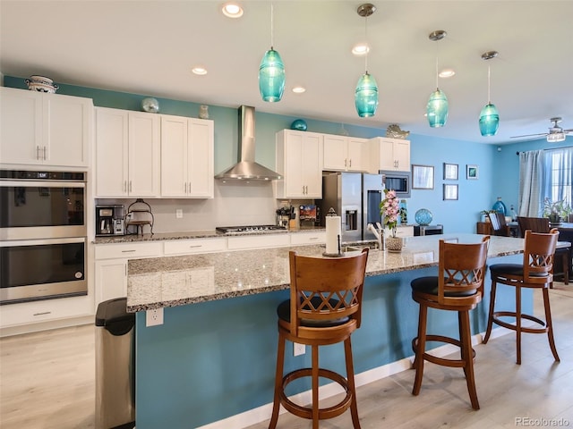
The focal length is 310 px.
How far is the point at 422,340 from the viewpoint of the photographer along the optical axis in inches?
84.1

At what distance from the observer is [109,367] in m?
1.68

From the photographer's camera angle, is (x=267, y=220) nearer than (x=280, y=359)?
No

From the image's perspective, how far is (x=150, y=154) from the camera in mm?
3738

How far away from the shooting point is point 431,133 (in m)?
6.18

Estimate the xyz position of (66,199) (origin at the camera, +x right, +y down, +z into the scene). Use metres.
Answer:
(-2.23, -0.15, 3.18)

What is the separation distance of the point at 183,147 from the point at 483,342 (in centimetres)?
384

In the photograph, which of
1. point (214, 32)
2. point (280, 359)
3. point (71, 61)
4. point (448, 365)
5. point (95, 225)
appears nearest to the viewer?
point (280, 359)

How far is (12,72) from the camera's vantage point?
10.5 feet

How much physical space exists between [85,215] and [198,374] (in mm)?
2409

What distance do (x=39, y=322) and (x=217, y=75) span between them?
10.1 feet

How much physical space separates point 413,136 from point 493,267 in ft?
12.9

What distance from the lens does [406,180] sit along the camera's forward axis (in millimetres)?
5453

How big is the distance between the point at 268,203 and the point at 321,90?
5.94 ft

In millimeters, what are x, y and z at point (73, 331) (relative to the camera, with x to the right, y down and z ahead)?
(-2197, 1207, 3242)

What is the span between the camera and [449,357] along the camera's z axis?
2.68 m

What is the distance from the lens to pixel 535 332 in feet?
8.21

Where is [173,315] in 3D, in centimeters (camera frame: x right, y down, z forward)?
(-58, 52, 161)

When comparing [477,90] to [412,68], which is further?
[477,90]

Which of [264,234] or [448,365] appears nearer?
[448,365]

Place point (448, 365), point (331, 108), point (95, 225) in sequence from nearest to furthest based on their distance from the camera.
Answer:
point (448, 365) < point (95, 225) < point (331, 108)

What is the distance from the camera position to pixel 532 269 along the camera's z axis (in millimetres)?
2484

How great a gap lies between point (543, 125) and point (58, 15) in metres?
6.84
